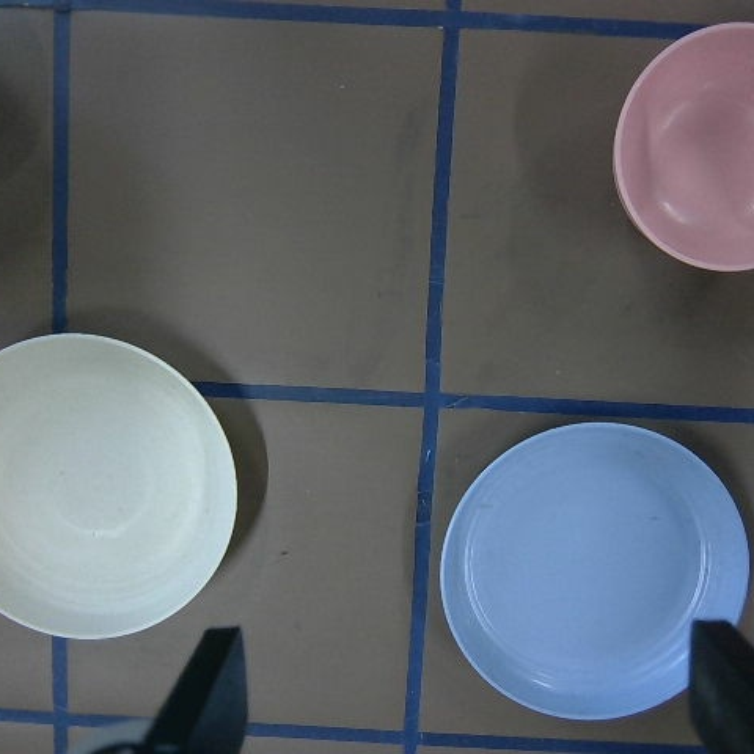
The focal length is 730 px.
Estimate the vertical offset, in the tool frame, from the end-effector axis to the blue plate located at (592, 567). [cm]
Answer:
down 10.3
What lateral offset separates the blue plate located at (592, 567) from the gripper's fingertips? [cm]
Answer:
right 10.9
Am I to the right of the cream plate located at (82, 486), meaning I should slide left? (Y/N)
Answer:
Y
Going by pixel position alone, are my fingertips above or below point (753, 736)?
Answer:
above
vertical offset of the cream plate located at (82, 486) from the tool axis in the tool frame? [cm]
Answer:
down 4.6
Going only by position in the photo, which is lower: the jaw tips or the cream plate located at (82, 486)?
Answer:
the jaw tips
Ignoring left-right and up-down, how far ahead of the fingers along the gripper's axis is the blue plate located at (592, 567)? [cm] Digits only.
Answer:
32.2
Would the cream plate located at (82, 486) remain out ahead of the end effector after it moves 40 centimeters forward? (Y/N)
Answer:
N
